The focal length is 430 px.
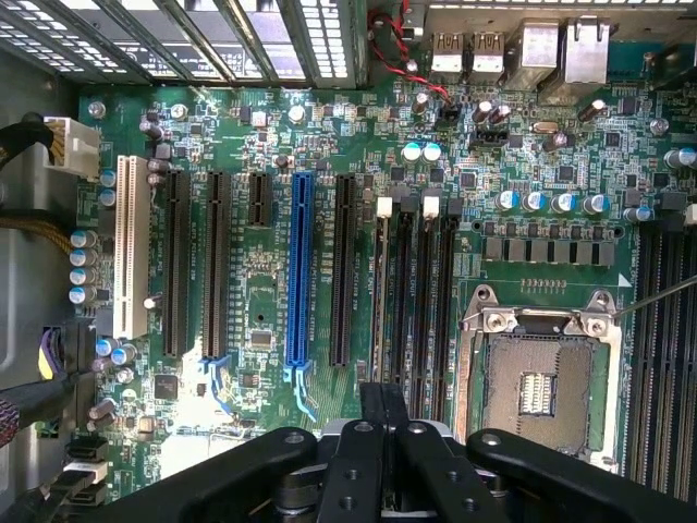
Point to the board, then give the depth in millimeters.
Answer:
[202, 420], 214 millimeters

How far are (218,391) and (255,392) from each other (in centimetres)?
1.9

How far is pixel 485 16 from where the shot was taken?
6.75 inches

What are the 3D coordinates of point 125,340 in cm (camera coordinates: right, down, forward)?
(-11.1, 3.7, 21.4)

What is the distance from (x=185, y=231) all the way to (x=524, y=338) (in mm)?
171

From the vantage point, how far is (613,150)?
0.654ft

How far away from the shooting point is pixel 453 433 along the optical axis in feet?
0.67

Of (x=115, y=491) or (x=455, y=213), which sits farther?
(x=115, y=491)

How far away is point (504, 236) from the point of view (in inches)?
7.99

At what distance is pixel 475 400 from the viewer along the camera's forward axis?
8.09 inches

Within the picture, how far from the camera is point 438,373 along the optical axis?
20.5cm

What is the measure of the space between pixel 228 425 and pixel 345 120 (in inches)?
6.34

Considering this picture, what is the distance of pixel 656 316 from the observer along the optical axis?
0.20 meters

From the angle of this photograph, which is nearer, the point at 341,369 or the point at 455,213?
the point at 455,213

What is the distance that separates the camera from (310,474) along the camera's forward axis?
0.329ft

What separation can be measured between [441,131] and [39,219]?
7.54 inches

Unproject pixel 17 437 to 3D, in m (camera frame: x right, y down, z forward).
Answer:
(-0.155, 0.080, 0.199)
